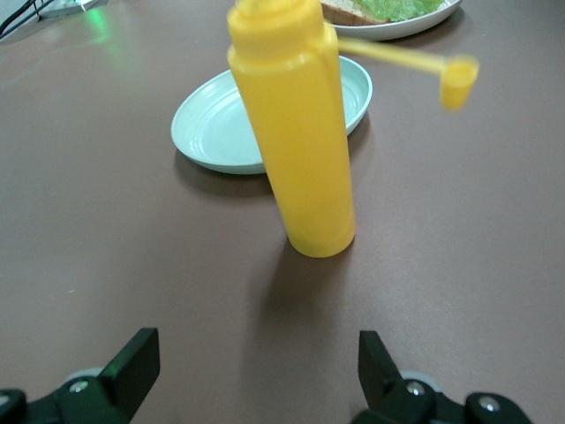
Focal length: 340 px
With respect to the gripper tips, the lateral displacement of the yellow bottle seen at (283,56) is 1.0 cm right.
The lateral offset of the plate seen at (210,127) from the gripper fingertips is 6.4 cm left.
Depth-wise, along the approach, the plate seen at (210,127) lies in front of the fingers by 20.7 cm.
In the wrist camera image, the vertical offset of the plate seen at (210,127) from the gripper's pointing line is 12.6 cm up.
In the wrist camera image, pointing straight at the yellow bottle seen at (283,56) requires the gripper to move up.
